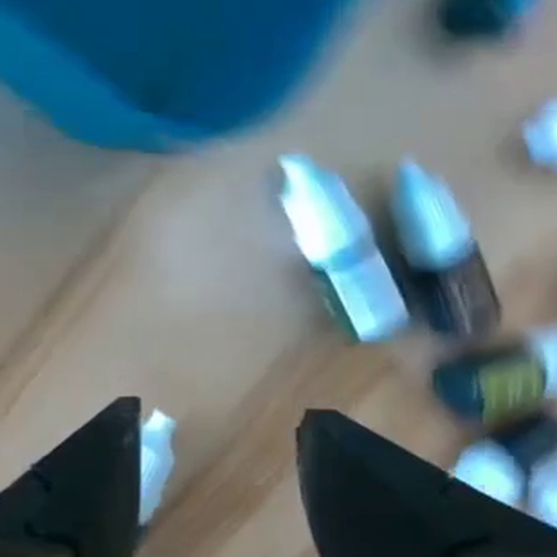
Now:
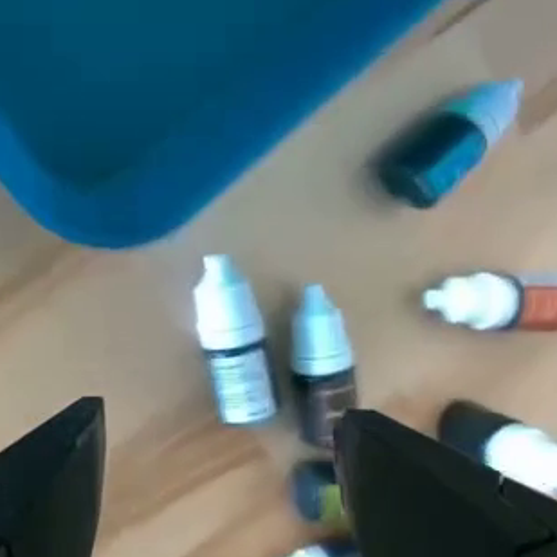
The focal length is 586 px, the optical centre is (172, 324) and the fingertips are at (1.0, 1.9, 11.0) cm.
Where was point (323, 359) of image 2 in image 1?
[444, 251]
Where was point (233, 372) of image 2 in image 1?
[348, 286]
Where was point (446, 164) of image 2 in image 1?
out of view
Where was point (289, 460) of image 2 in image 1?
[427, 363]
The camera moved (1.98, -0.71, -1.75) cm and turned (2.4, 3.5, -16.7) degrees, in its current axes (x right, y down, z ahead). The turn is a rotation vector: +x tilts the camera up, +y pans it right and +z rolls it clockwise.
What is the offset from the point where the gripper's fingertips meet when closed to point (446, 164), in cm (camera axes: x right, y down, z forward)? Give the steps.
Match in image 1: out of view, so can't triangulate
Estimated depth ~ 17.0 cm
Right of the camera = (x - centre x) * depth / focal length = (446 - 172) * 17.0 / 586 = 7.9 cm
Down from the camera = (y - centre y) * depth / focal length = (164 - 324) * 17.0 / 586 = -4.6 cm
Offset = (right, down, depth) - fingertips = (7.9, -4.6, 17.0) - (1.0, 1.9, 11.0) = (6.9, -6.5, 6.0) cm
Would the fingertips close on that exact spot? no
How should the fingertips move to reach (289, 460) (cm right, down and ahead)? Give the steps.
Match in image 1: (427, 363)
Lens distortion: small
With the camera's turn undone = (427, 363) rotated by (-2.4, -3.5, 16.7) degrees = (362, 452)
Disparity in x = 362 - 289 = 73 px
Pixels from centre = 362 - 172 = 190 px
Depth = (focal length * move right - pixels from centre * move ahead) / disparity = (586 * 1.98 - 190 * (-1.75)) / 73 = (1160.28 - (-332.5)) / 73 = 1492.78 / 73 = 20.4 cm
Right of the camera = (x - centre x) * depth / focal length = (289 - 172) * 20.4 / 586 = 4.1 cm
Down from the camera = (y - centre y) * depth / focal length = (460 - 324) * 20.4 / 586 = 4.7 cm
Offset = (right, down, depth) - fingertips = (4.1, 4.7, 20.4) - (1.0, 1.9, 11.0) = (3.1, 2.8, 9.4) cm
Would the fingertips close on that exact spot? no
